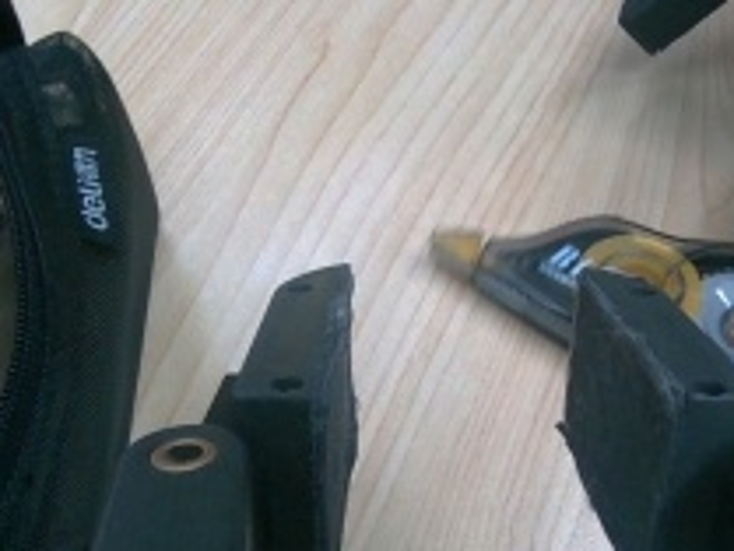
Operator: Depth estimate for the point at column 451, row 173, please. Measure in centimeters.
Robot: 22.1 centimetres.
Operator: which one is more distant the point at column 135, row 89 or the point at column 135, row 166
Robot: The point at column 135, row 89.
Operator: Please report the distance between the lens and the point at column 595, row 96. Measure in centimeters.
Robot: 23.6 centimetres.
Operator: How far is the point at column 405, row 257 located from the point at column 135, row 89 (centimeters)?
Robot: 10.5 centimetres.
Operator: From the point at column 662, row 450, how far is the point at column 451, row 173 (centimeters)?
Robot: 15.3 centimetres.
